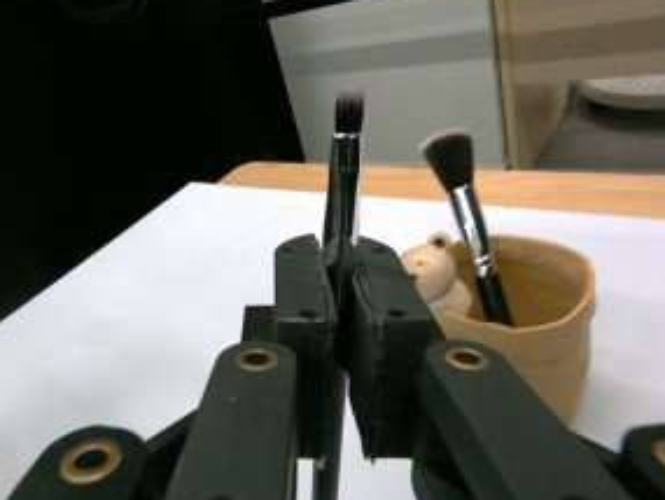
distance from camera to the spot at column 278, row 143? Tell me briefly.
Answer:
The depth is 5.6 feet.
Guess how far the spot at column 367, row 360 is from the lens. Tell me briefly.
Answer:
I'd estimate 0.3 feet.
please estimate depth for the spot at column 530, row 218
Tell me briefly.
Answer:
The camera is 1.3 feet from the spot at column 530, row 218.
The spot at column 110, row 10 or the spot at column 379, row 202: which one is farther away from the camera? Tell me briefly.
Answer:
The spot at column 110, row 10.
